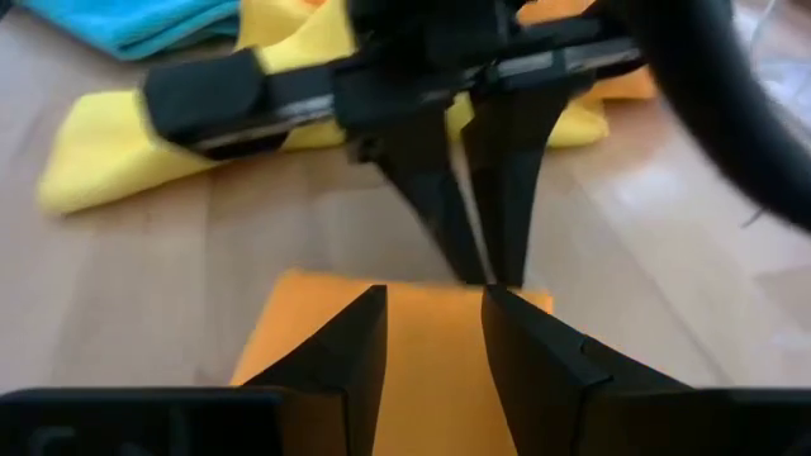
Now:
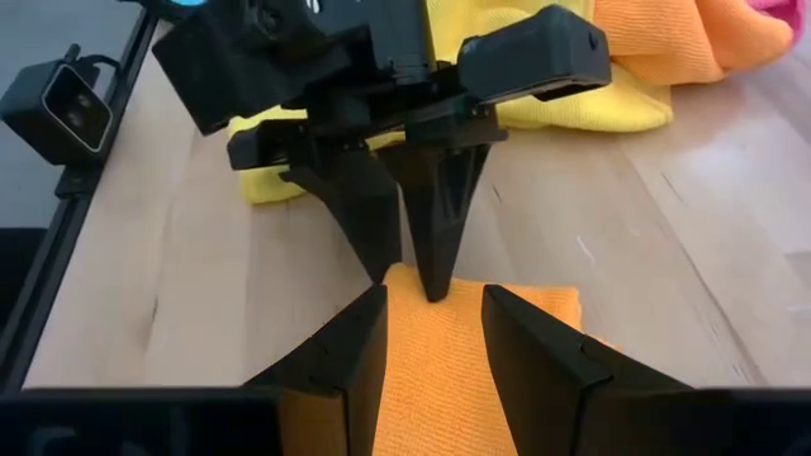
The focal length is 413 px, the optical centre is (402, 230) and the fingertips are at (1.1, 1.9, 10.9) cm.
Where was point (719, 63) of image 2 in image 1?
[650, 78]
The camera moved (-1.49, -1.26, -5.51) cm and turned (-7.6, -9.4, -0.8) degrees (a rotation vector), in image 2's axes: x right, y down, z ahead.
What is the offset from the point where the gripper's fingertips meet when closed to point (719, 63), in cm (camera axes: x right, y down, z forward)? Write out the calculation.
Match in image 1: (650, 78)
Lens distortion: small
Without the rotation = (650, 78) rotated by (7.6, 9.4, 0.8) degrees = (778, -9)
Shift in y = -9 − 63 = -72 px
Pixels from centre = -9 − 230 = -239 px
Depth = (focal length × move down − pixels from centre × move ahead) ÷ shift = (413 × (-1.26) − (-239) × (-5.51)) ÷ (-72) = (-520.38 − 1316.89) ÷ (-72) = -1837.27 ÷ (-72) = 25.5 cm
Right of the camera ≈ 19.8 cm
Down from the camera ≈ -10.5 cm
Offset = (right, down, depth) − fingertips = (19.8, -10.5, 25.5) − (1.1, 1.9, 10.9) = (18.7, -12.4, 14.6) cm
Between the fingers? no
